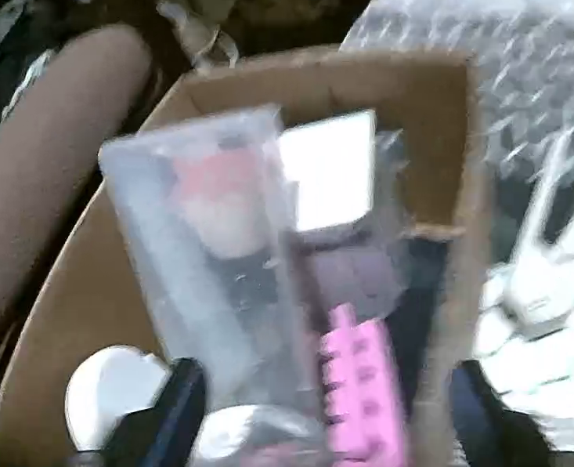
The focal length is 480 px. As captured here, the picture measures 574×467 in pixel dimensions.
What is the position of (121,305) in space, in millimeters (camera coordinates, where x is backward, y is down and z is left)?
(-263, 40, 95)

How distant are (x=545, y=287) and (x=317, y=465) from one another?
162 mm

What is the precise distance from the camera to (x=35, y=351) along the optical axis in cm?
21.3

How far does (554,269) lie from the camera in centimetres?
25.2

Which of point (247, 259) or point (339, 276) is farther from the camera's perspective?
point (339, 276)

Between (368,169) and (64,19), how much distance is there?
86.5 cm

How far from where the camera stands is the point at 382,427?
0.190 m

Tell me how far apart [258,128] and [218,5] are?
156.0cm

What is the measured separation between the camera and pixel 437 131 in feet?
0.848

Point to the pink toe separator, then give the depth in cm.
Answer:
(364, 401), 20.4 cm

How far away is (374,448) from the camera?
0.607 ft

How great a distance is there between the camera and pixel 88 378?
216mm

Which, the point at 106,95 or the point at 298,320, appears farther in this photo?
the point at 106,95

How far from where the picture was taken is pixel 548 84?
0.376 meters

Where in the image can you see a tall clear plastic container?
(211,244)

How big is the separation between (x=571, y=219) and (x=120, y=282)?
0.906 ft

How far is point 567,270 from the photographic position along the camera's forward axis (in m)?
0.251

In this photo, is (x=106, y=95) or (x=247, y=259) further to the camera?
(x=106, y=95)

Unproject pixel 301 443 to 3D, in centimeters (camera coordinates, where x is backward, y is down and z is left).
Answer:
(-20.4, 9.4, -0.6)

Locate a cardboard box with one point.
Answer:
(454, 213)
